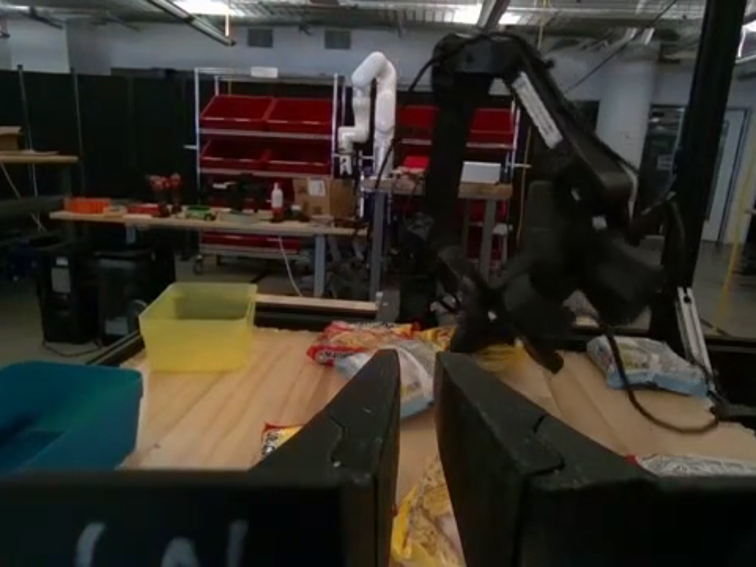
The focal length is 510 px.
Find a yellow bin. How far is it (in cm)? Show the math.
Pixel: (180, 339)
Endpoints: (140, 326), (252, 326)
Span in the image = 252 - 140 = 112 px
Real span ≈ 12.7 cm
Distance from the camera = focal length * real span / span in the image = 510 * 12.7 / 112 = 57.8 cm
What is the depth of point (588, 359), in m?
0.732
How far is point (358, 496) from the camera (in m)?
0.045
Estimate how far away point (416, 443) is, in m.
0.487
